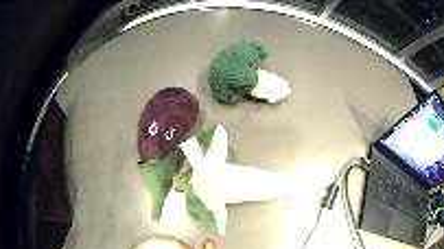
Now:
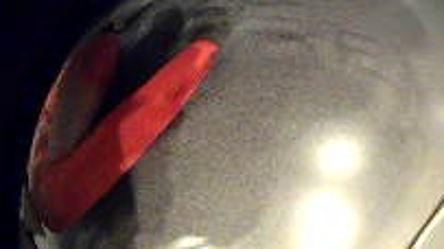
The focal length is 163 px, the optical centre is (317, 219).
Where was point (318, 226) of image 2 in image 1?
out of view
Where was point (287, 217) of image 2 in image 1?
out of view
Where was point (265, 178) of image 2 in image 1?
out of view
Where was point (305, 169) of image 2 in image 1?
out of view
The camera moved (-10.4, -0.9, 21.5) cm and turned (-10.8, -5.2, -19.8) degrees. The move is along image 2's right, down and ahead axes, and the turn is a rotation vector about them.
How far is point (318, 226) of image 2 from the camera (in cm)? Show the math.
Same point in image 1: out of view, so can't triangulate
Estimated depth ~ 8.4 cm
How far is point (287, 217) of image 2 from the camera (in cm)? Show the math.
Same point in image 1: out of view, so can't triangulate
Estimated depth ~ 7.7 cm
